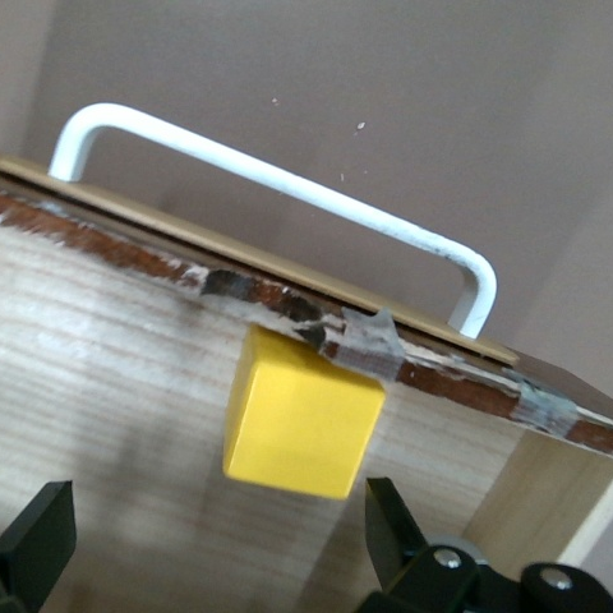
To grasp the handle, the jaws have to slide left.
In this camera frame, the fingers aim at the handle once they move up.
Taken left-right from the claw, the smooth yellow block is located 2.8 centimeters right.
Ignoring sideways offset, the handle is ahead of the fingertips along the tool axis by 1.2 centimeters.
